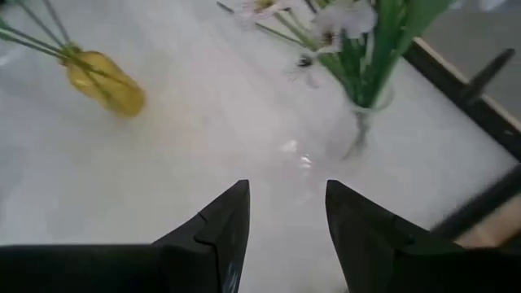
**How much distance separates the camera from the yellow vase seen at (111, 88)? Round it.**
39cm

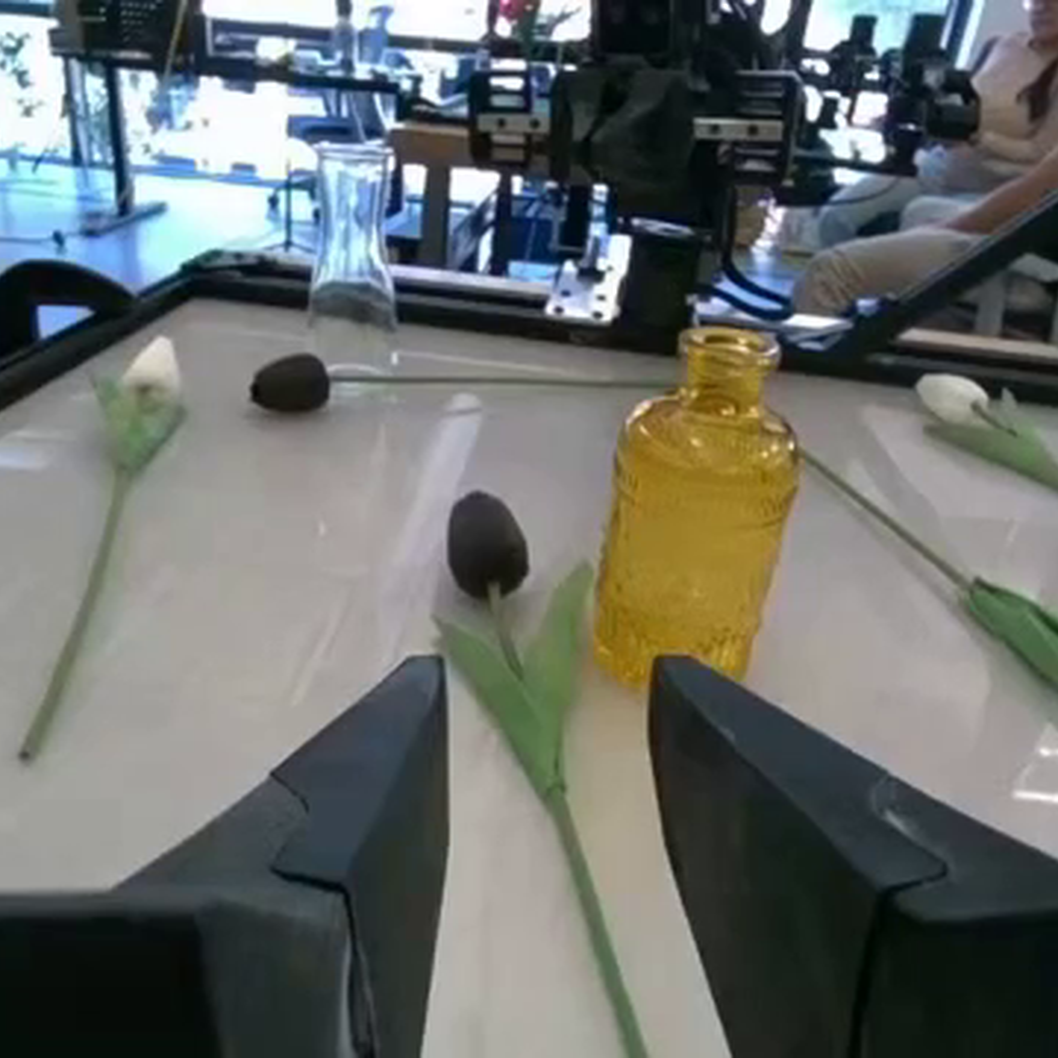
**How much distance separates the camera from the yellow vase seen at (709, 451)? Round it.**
32cm

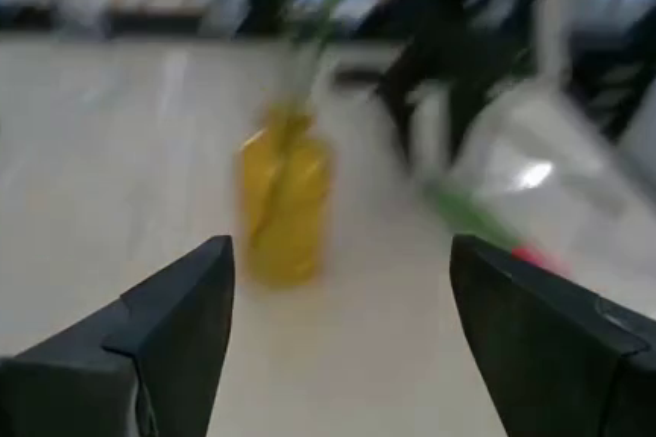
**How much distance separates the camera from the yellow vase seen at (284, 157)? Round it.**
31cm

